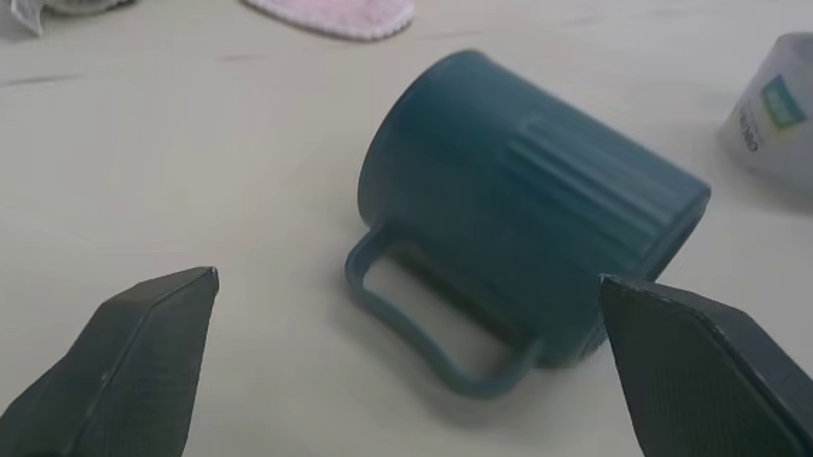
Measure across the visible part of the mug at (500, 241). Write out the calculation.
Actual size ≈ 9.5 cm
Opposite edges: (430, 363), (576, 110)
Apparent size = √((576 - 430)² + (363 - 110)²) = 292 px
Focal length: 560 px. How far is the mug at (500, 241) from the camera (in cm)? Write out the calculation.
Depth = focal length · actual size / apparent size = 560 · 9.5 / 292 = 18.2 cm
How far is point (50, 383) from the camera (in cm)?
6.2
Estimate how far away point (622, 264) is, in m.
0.157
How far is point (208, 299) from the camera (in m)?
0.097
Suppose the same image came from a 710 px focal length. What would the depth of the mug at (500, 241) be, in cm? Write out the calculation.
Depth = focal length · actual size / apparent size = 710 · 9.5 / 292 = 23.1 cm
